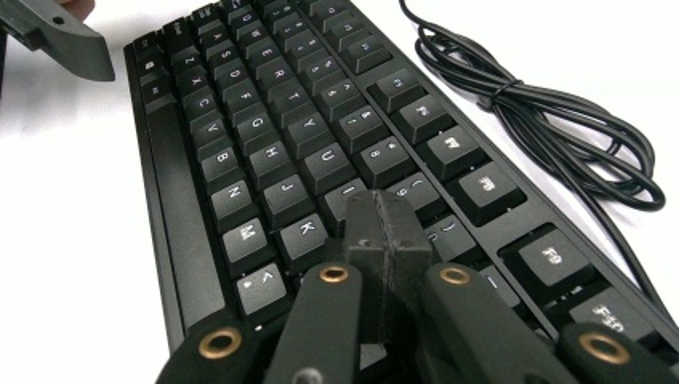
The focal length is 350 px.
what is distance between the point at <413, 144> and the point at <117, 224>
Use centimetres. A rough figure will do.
13cm.

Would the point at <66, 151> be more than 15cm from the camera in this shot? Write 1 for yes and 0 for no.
1

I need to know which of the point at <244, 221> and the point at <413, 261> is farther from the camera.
The point at <244, 221>.

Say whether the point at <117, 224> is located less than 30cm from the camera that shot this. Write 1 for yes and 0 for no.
1

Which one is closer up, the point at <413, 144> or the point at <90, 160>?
The point at <413, 144>.

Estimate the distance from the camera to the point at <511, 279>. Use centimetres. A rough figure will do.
10cm.

